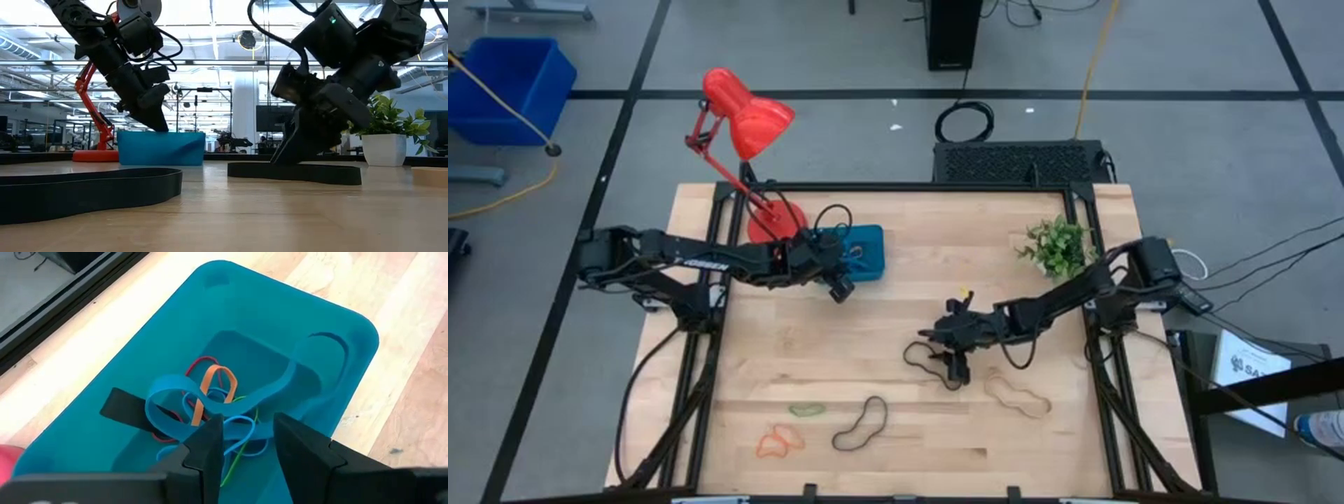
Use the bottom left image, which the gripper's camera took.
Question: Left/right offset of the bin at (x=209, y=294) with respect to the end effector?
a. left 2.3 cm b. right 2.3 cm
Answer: a

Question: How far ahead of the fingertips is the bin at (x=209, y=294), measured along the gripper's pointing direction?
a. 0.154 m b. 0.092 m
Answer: b

